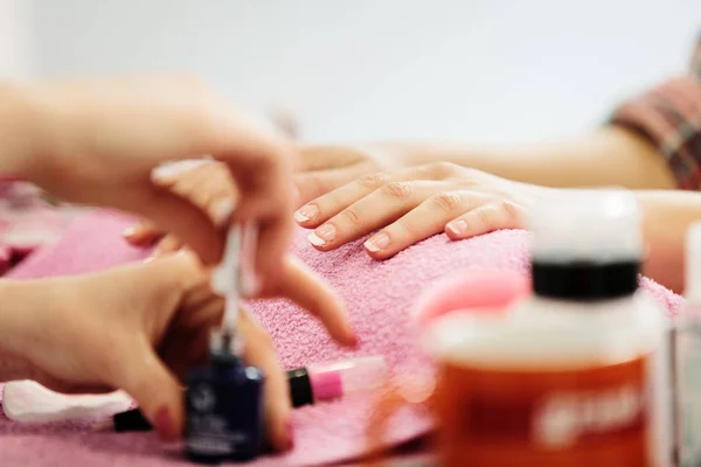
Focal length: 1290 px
How far is the white bottle cap near x=587, y=227 from where the picture was taken? Report lengths in cm. Answer: Around 44.1 centimeters
